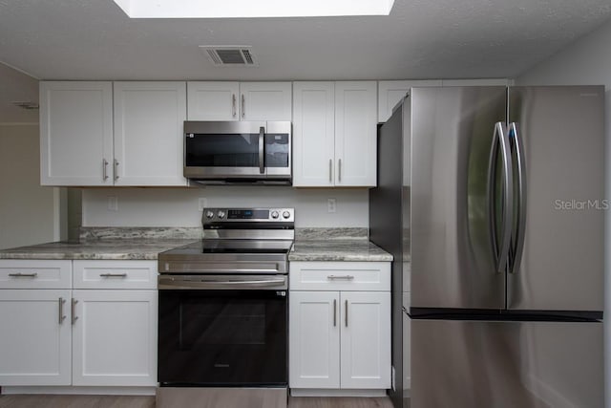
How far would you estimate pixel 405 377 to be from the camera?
1.71 metres

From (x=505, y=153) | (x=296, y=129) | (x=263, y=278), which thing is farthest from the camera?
(x=296, y=129)

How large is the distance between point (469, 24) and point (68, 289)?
8.80 feet

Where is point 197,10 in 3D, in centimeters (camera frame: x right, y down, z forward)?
(-52, -92, 160)

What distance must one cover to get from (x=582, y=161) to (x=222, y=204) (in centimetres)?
228

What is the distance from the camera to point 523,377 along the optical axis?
61.6 inches

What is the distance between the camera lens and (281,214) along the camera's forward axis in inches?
104

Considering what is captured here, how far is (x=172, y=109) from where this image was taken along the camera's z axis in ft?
7.86

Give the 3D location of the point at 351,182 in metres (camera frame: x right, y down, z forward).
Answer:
(0.33, -0.15, 2.40)

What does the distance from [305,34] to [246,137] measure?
81cm

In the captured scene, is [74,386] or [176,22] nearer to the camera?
[176,22]

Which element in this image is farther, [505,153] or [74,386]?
[74,386]

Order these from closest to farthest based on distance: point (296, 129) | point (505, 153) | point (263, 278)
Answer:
point (505, 153), point (263, 278), point (296, 129)

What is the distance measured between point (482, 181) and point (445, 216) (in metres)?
0.23

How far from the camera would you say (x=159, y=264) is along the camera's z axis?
198 centimetres

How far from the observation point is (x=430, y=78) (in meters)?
2.37

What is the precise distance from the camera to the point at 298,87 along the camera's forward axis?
237cm

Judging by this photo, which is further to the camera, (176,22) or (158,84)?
(158,84)

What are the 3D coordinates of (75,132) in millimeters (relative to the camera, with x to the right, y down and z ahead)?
(-1656, -516, 2404)

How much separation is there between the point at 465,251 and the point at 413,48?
117 cm

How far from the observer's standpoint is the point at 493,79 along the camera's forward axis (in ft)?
7.75

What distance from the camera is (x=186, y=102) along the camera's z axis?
7.84ft

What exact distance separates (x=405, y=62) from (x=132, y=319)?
7.59 feet
